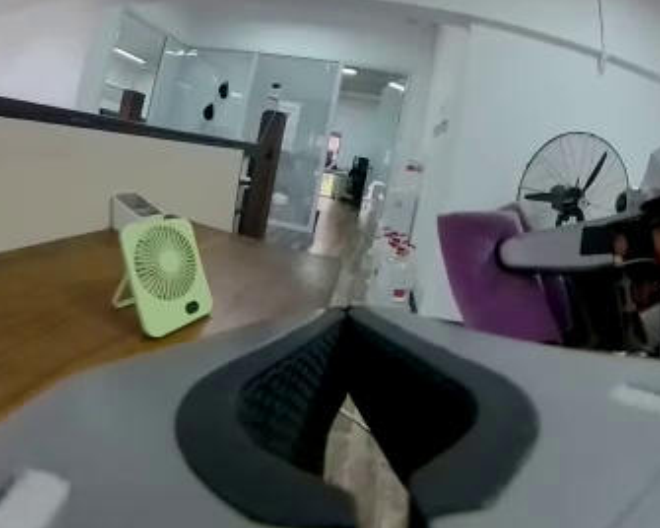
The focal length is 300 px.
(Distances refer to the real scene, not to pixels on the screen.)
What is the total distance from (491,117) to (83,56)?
403.1cm

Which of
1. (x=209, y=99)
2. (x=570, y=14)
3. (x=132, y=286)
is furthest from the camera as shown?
(x=209, y=99)

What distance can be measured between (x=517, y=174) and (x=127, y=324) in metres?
2.101

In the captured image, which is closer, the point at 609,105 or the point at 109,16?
the point at 609,105

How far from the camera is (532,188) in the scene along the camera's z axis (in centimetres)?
140.0

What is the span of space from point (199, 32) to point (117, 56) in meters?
1.344

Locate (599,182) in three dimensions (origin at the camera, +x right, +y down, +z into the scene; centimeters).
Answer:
(156.7, -35.4, 131.1)

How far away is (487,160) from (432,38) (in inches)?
99.07

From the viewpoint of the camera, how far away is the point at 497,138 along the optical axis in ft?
5.415

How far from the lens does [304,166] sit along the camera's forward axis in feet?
12.494

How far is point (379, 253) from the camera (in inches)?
90.94

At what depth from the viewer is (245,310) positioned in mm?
544

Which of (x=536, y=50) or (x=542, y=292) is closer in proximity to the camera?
(x=542, y=292)

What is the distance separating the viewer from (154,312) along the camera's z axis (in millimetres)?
405

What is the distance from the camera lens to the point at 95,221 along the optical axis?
0.648 m

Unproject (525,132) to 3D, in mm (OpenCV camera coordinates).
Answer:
(1310, -791, 1600)

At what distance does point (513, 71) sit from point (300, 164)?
285.9 cm

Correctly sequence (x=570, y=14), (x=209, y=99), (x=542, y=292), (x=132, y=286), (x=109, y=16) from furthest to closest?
1. (x=209, y=99)
2. (x=109, y=16)
3. (x=570, y=14)
4. (x=132, y=286)
5. (x=542, y=292)

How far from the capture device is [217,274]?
2.107 ft

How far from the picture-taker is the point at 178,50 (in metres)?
3.365

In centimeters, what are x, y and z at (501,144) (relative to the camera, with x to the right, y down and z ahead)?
(113.8, -72.2, 165.7)

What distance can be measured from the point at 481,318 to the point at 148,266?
0.414 meters

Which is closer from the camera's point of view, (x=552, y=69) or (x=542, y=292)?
(x=542, y=292)
